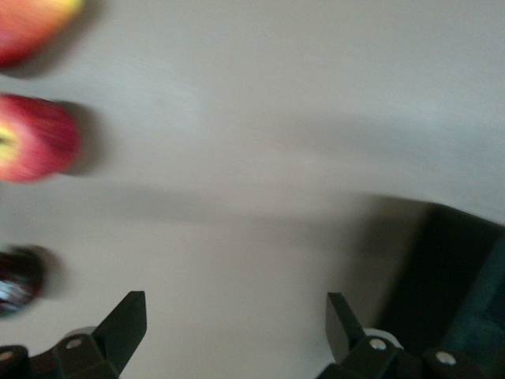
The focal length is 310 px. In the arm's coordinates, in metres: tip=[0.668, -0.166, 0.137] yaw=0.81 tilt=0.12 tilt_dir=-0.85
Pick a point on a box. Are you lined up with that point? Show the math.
Box: pixel (465, 293)
Where the gripper would land: (246, 226)
Offset right in the image: about 0.159 m
Offset up in the image: about -0.024 m
Image right, in the arm's axes = (cos(yaw), sin(yaw)) = (cos(0.81), sin(0.81)) = (0.689, 0.724)
Image up, in the arm's axes = (-sin(yaw), cos(yaw)) = (-0.724, 0.689)
Move = offset right * image right + offset up * image up = 0.159 * (0.689, 0.724) + (-0.024) * (-0.724, 0.689) = (0.127, 0.099) m
Target = tip + move = (0.668, -0.166) + (0.127, 0.099) = (0.795, -0.067) m
Length of the move = sqrt(0.127^2 + 0.099^2) = 0.161 m
Lined up (within 0.02 m)? 0.161 >= 0.02, so no
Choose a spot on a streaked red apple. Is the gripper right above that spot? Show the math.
Streaked red apple: pixel (35, 138)
Where the gripper would land: (246, 226)
Offset right in the image: about -0.153 m
Offset up in the image: about 0.091 m
Image right, in the arm's axes = (cos(yaw), sin(yaw)) = (cos(0.81), sin(0.81)) = (0.689, 0.724)
Image up, in the arm's axes = (-sin(yaw), cos(yaw)) = (-0.724, 0.689)
Move = offset right * image right + offset up * image up = -0.153 * (0.689, 0.724) + 0.091 * (-0.724, 0.689) = (-0.171, -0.048) m
Target = tip + move = (0.668, -0.166) + (-0.171, -0.048) = (0.497, -0.214) m
Length of the move = sqrt((-0.171)^2 + (-0.048)^2) = 0.178 m
Lined up (within 0.02 m)? 0.178 >= 0.02, so no
